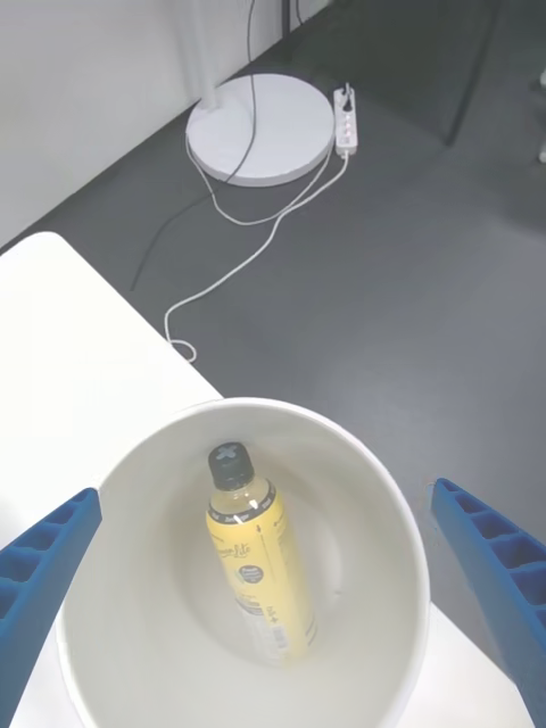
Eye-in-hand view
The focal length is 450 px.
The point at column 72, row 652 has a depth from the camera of 23.9 cm.
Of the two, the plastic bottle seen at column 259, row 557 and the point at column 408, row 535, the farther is the plastic bottle seen at column 259, row 557.
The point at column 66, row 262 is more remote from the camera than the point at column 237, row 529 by 30.3 cm.
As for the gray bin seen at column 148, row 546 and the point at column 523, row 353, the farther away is the point at column 523, row 353.
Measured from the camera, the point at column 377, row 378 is 130.1 cm away.
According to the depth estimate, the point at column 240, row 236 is 153.8 cm from the camera.
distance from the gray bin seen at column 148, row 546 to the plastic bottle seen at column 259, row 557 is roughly 9.4 cm
